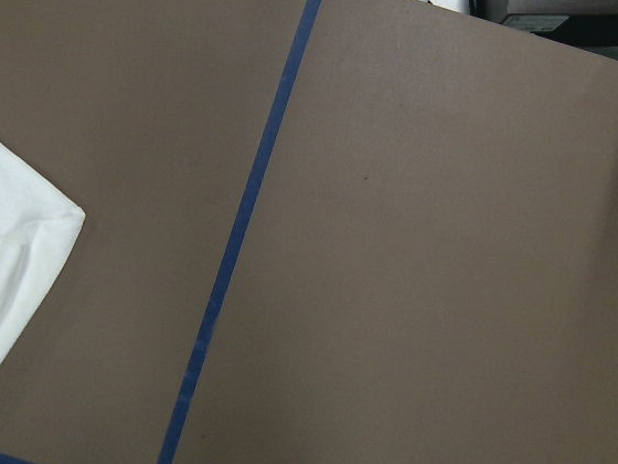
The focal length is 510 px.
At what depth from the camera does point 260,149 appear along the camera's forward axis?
368 mm

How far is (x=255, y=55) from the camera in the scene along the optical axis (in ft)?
1.21

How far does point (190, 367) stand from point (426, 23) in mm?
301

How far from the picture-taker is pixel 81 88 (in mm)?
365

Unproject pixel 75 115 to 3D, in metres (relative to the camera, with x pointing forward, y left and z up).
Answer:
(0.365, 0.169, 0.084)

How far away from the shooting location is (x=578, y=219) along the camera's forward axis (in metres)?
0.37

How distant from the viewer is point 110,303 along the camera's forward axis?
0.36 metres

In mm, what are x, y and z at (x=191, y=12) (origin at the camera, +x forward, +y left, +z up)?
(369, 86, 161)

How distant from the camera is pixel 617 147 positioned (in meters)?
0.38

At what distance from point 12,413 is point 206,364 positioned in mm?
140

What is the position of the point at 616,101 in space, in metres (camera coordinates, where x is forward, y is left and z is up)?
(0.376, -0.226, 0.096)

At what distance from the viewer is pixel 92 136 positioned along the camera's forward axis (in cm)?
36.5

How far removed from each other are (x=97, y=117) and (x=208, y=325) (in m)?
0.17

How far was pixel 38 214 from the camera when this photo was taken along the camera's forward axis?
35.8 centimetres

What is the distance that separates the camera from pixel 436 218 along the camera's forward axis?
370 mm

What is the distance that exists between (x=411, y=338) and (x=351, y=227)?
90mm

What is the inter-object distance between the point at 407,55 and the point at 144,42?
0.633 feet

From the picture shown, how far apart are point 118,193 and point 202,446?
18.8 centimetres
